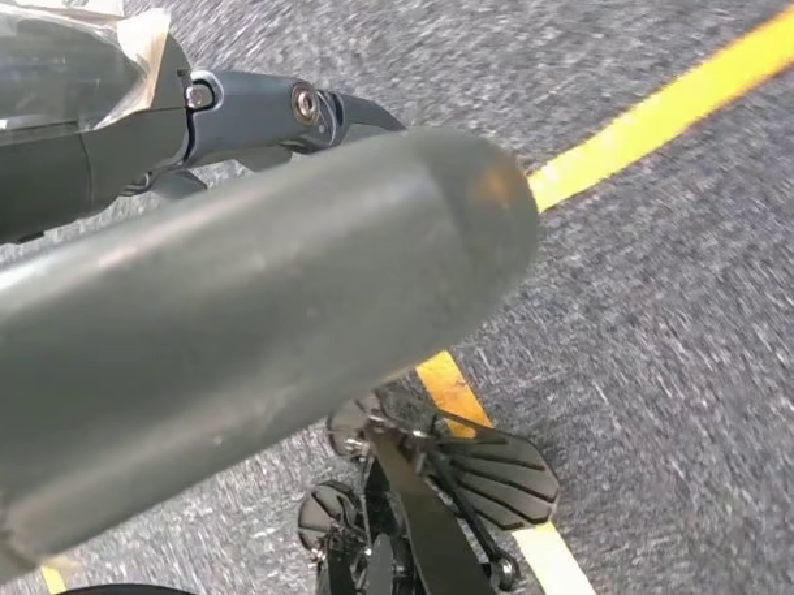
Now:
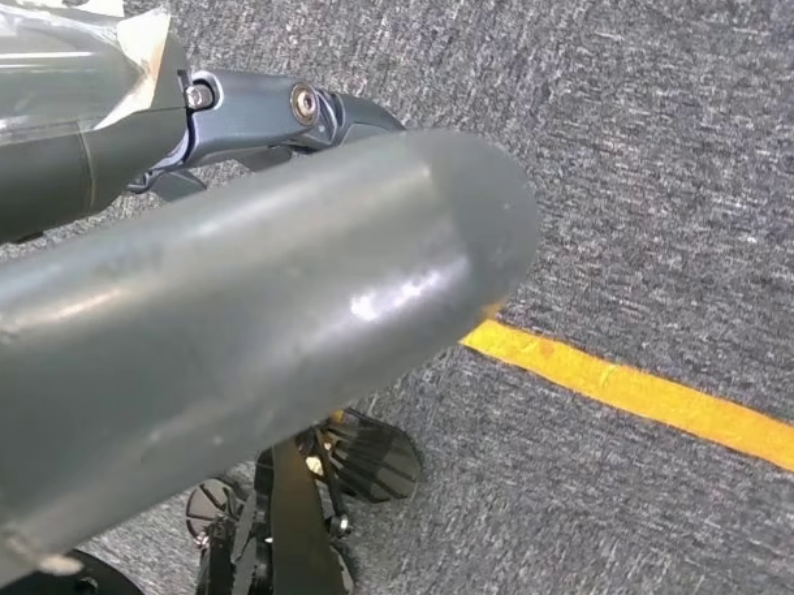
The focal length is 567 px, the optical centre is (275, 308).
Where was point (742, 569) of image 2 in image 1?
out of view
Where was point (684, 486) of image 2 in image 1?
out of view
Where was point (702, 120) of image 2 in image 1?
out of view
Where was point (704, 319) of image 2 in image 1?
out of view
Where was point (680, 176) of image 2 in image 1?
out of view
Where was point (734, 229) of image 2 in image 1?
out of view
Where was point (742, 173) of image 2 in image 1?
out of view
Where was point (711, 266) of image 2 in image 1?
out of view
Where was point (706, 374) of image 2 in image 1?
out of view
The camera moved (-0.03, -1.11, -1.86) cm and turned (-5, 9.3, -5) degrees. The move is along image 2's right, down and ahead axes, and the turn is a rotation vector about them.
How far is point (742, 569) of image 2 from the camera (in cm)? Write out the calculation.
Match in image 1: out of view, so can't triangulate
Depth by eye ≈ 28.7 cm
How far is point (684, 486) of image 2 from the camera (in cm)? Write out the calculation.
Match in image 1: out of view, so can't triangulate
Depth by eye ≈ 29.1 cm
